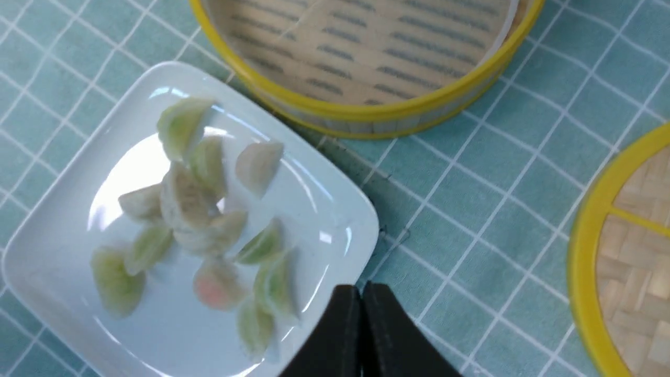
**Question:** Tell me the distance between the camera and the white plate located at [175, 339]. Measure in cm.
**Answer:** about 37.6 cm

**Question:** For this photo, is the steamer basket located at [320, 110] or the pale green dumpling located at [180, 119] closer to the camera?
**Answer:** the steamer basket

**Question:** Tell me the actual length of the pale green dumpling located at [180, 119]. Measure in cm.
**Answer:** about 4.8 cm

